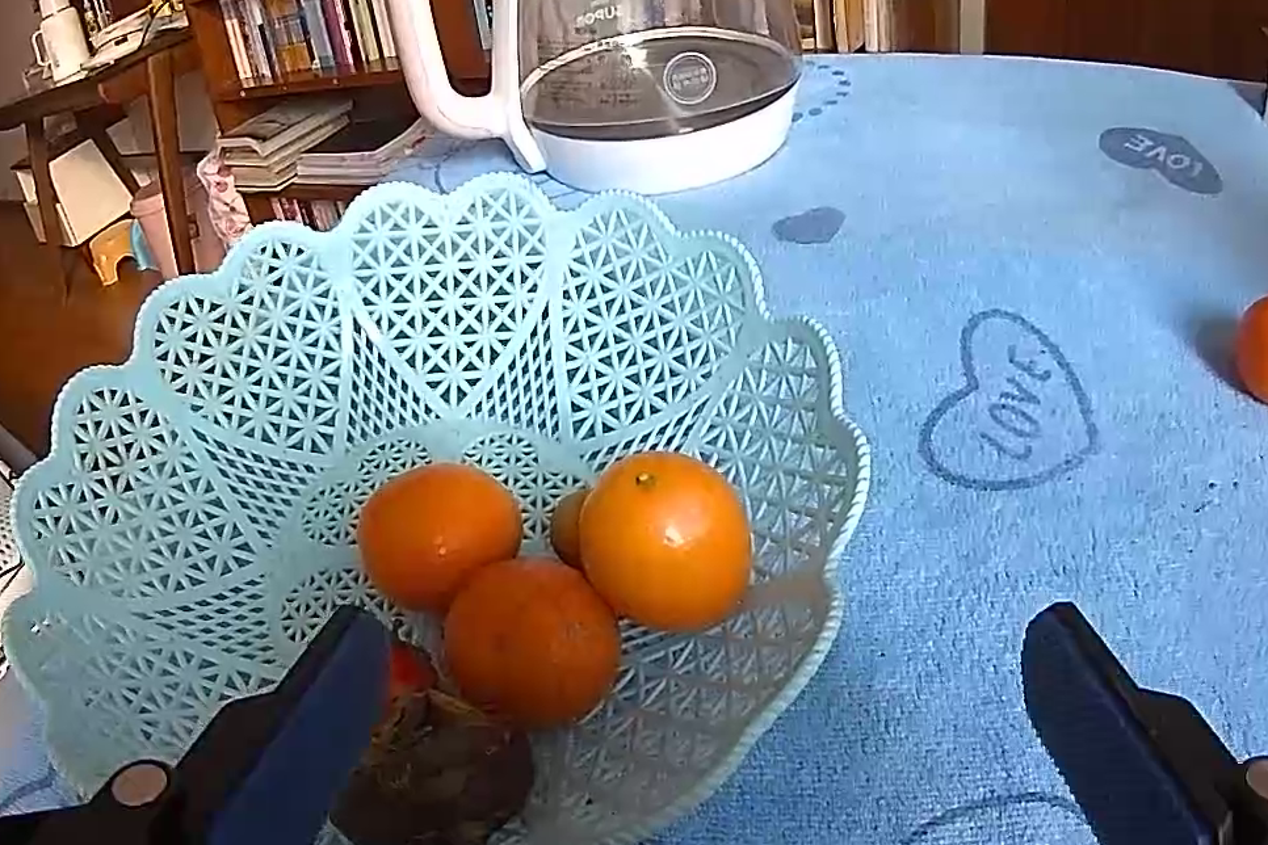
Q: What distance is the orange at column 667, row 534 from the camera at?
A: Maybe 15.9 cm.
Q: Jaw opening for the orange at column 667, row 534?
A: 3.5 cm
Q: I'd like the distance from the camera to the pale blue lattice basket at column 507, row 332.
A: Estimated at 25.7 cm.
